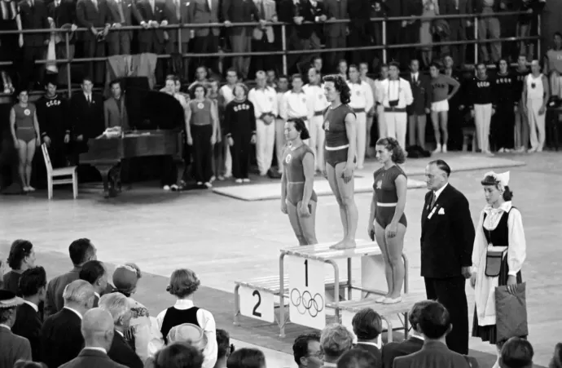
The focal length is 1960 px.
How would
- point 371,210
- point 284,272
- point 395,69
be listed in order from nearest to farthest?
point 371,210 → point 284,272 → point 395,69

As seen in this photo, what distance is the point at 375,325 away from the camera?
41.3 feet

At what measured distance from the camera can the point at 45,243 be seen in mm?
29120

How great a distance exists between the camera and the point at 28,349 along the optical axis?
12431 millimetres

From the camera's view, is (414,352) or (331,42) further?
(331,42)

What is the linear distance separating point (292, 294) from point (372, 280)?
159 cm

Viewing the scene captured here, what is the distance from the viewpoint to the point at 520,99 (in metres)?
48.1

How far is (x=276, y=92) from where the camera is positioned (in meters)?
42.3

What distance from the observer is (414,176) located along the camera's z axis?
40.7 m

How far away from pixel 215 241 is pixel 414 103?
18245 mm

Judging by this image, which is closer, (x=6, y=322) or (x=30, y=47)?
(x=6, y=322)

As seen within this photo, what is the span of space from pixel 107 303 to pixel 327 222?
61.6 ft

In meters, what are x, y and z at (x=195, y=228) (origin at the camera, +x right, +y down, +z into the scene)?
(-1.37, 0.71, 31.24)

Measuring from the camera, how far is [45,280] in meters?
14.4

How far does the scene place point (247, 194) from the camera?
37157 millimetres

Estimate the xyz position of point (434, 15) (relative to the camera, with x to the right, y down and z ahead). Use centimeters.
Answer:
(383, -421, 4884)

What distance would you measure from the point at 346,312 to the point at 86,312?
7135 mm

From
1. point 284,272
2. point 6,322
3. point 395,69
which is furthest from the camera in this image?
point 395,69

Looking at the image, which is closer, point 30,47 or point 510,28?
point 30,47

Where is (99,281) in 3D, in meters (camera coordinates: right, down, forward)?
(-1.37, 0.73, 14.80)

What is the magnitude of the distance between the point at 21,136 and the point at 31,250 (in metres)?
22.5

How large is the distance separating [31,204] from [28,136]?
2.30 metres

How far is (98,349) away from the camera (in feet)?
36.6
